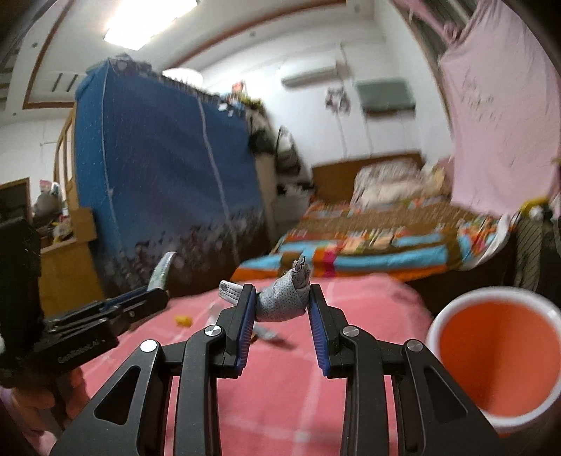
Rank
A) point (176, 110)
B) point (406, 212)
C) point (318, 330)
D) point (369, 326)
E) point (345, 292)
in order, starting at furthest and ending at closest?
point (406, 212) → point (176, 110) → point (345, 292) → point (369, 326) → point (318, 330)

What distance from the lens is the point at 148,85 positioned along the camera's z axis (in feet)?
2.71

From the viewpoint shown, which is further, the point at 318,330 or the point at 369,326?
the point at 369,326

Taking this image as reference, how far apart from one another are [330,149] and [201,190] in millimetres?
1827

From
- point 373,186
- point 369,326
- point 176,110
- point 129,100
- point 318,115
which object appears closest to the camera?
point 369,326

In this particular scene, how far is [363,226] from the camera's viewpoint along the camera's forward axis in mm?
1236

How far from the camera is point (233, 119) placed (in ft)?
5.50

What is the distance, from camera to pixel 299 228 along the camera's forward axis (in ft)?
4.81

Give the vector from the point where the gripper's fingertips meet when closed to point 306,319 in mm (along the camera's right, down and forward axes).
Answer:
(37, 75, 139)

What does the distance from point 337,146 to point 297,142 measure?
501 millimetres

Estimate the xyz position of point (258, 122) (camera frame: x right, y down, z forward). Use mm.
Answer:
(-206, -1199, 2098)

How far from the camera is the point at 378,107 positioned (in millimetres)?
2037

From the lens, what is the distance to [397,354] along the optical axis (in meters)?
0.07

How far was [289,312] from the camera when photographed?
104mm

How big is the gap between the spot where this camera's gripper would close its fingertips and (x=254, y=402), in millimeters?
115

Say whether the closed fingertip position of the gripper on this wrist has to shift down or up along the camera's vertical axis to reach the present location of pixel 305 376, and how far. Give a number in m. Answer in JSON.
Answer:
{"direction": "down", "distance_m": 0.100}

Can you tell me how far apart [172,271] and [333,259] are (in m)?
0.74

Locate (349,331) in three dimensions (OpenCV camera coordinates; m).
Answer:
(0.028, 0.039, 0.077)

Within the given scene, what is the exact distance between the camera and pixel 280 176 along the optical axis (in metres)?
2.66

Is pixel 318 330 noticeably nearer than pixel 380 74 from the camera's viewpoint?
Yes

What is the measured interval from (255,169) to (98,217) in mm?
1522

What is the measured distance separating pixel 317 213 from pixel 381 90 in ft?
5.79

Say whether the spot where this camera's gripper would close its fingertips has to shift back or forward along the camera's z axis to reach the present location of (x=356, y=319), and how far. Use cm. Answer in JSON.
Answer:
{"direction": "forward", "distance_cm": 10.9}

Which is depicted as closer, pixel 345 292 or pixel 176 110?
pixel 345 292

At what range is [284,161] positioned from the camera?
2.56 meters

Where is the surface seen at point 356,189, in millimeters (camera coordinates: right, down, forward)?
(806, -455, 2085)

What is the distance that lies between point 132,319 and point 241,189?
63.08 inches
